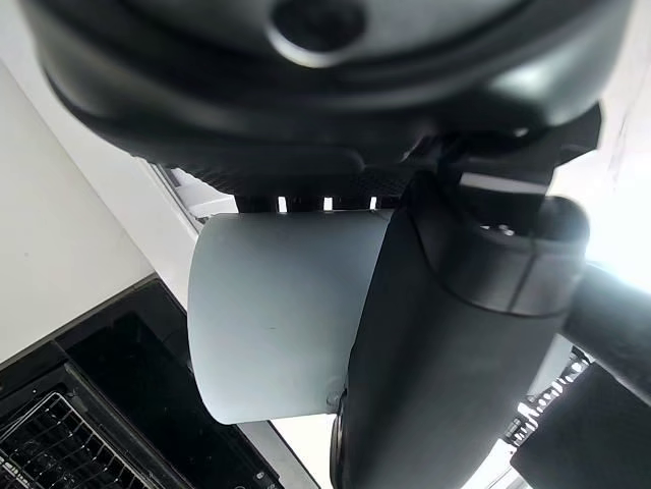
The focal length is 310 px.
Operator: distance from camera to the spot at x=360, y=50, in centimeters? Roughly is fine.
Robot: roughly 5 centimeters
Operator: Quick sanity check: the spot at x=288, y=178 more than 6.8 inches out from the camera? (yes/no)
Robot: no
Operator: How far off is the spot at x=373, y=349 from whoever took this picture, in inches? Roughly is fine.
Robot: roughly 3 inches
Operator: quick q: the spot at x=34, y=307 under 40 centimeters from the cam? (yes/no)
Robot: yes
